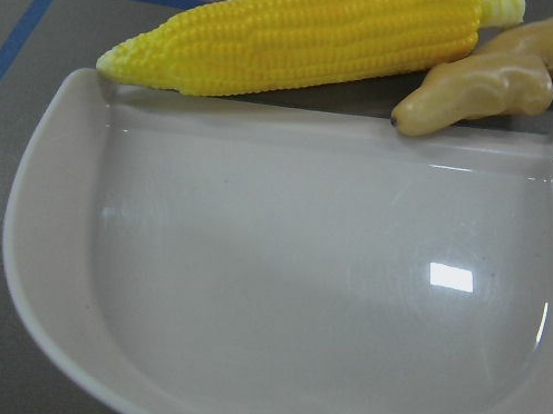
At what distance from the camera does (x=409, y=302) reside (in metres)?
0.21

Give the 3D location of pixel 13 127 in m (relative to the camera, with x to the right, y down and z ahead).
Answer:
(-0.124, -0.038, 0.245)

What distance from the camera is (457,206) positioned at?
9.21 inches

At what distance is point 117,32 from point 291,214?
0.14 metres

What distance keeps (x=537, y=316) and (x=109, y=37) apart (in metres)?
0.25

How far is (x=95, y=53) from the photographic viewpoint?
271 millimetres

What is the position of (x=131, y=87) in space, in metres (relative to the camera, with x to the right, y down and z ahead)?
(-0.071, -0.059, 0.253)

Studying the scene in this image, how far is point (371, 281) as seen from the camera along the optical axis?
8.42 inches

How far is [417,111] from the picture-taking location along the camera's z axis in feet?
0.77

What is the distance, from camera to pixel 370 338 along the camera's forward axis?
0.20 m

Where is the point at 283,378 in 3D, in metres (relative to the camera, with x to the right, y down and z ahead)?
(0.003, 0.063, 0.193)

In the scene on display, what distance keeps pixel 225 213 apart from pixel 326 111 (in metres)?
0.08

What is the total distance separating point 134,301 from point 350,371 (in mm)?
87

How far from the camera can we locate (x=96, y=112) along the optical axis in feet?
0.81

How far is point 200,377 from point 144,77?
133 mm

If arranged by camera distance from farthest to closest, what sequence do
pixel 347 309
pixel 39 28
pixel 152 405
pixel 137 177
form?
pixel 39 28 > pixel 137 177 > pixel 347 309 > pixel 152 405

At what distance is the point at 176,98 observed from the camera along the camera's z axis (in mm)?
253

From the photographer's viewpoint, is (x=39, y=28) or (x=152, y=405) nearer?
(x=152, y=405)

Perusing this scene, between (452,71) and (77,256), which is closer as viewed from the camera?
(77,256)

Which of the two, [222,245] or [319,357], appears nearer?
[319,357]

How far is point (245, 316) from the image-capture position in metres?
0.20

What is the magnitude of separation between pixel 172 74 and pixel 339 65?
0.253 ft

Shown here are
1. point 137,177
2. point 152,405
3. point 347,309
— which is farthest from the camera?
point 137,177
